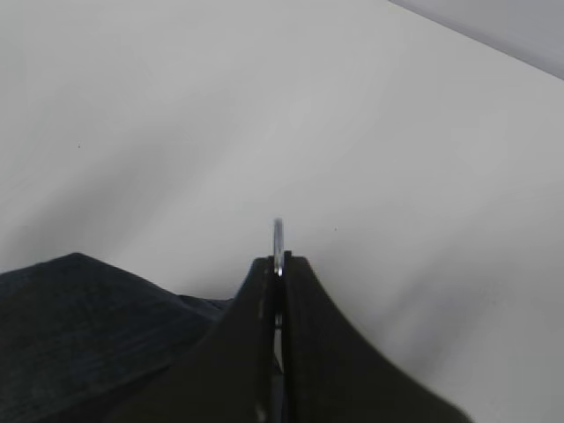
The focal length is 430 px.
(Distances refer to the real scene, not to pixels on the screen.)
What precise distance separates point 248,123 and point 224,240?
109mm

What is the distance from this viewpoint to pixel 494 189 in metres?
0.294

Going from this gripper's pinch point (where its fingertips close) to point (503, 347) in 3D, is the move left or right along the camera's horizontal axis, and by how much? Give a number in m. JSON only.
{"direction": "right", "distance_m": 0.126}

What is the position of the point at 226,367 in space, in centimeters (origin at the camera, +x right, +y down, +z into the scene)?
(-0.9, 2.7, 6.9)

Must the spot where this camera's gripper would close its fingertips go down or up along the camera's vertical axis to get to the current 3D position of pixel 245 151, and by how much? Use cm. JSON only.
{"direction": "up", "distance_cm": 6.3}

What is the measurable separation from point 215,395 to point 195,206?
0.293 m

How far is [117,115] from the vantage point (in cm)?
41.7

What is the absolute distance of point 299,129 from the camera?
0.360m

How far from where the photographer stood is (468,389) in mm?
242

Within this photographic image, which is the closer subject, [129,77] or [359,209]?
[359,209]

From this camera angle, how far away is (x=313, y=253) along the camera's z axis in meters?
0.305

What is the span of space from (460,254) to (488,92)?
13.6 centimetres

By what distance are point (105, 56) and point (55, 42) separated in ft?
0.270

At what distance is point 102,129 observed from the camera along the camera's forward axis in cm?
41.3

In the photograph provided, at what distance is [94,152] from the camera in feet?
1.315

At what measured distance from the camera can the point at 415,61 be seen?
36.5cm

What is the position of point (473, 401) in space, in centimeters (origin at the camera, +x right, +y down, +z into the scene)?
(10.4, 11.3, 23.8)

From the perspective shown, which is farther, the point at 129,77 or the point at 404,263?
the point at 129,77

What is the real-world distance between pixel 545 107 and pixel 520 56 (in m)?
0.055

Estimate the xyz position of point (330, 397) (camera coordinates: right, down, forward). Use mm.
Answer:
(7, 28, 60)

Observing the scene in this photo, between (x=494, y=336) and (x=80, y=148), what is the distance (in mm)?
370

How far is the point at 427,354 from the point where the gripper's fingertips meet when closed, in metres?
0.173

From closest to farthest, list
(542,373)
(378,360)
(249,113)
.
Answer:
(378,360)
(542,373)
(249,113)

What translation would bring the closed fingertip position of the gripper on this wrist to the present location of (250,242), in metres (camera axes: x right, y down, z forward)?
(-0.023, 0.010, 0.199)

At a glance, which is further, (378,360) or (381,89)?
(381,89)

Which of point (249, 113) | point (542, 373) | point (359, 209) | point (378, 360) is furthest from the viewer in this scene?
point (249, 113)

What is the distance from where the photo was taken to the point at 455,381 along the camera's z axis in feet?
0.805
